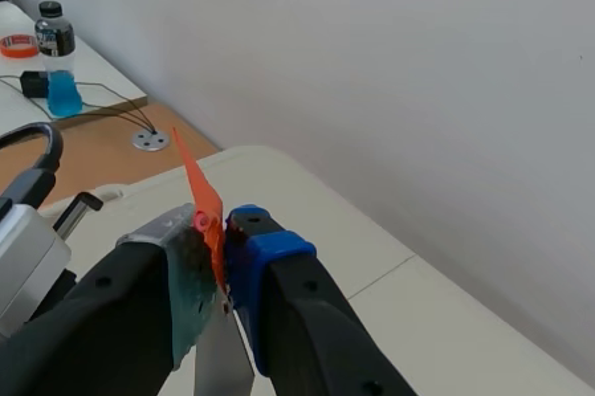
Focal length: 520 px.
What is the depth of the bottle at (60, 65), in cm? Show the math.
Real size: about 22.1 cm
Edges: (49, 2), (69, 115)
Size in pixels = sqrt((69 - 49)^2 + (115 - 2)^2) = 115 px
Depth = focal length * real size / size in pixels = 520 * 22.1 / 115 = 99.9 cm
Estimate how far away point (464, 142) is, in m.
0.637
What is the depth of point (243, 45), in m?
0.880
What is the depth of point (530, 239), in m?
0.618
